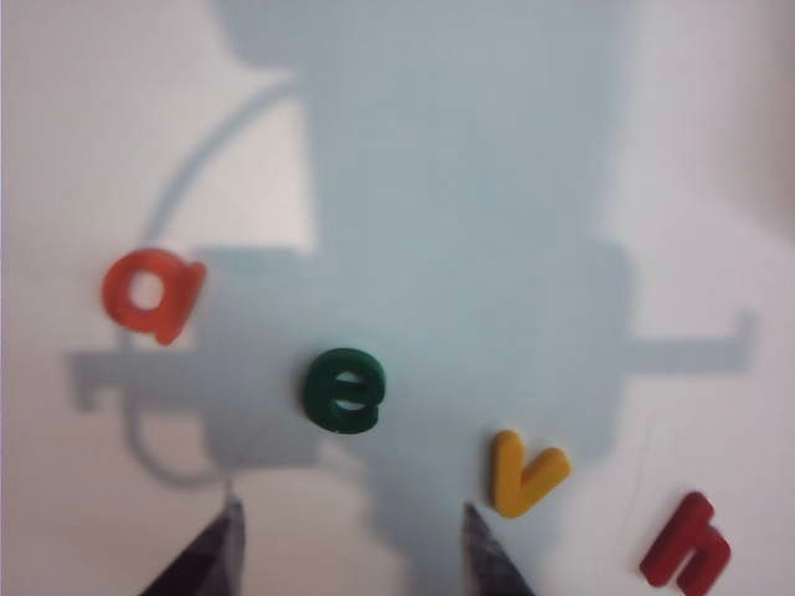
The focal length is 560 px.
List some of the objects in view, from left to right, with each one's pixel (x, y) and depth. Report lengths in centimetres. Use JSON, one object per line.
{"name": "red letter a", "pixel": [183, 282], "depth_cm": 14.2}
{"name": "yellow letter v", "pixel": [516, 489], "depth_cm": 16.3}

